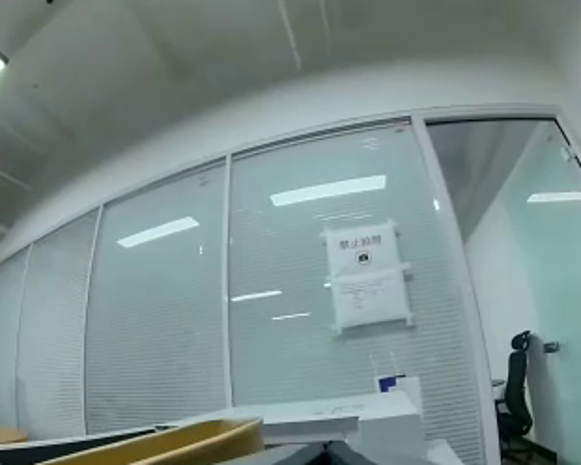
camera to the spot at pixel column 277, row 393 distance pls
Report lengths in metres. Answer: Approximately 1.077 metres.
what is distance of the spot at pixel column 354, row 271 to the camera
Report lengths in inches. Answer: Approximately 47.2 inches.
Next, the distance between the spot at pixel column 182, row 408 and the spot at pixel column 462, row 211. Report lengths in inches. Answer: Approximately 74.3 inches.
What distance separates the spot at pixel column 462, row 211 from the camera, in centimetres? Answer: Approximately 153.1 centimetres.
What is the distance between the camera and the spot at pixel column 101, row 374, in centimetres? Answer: Approximately 140.7 centimetres.
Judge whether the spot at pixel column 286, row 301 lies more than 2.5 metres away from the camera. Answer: No.
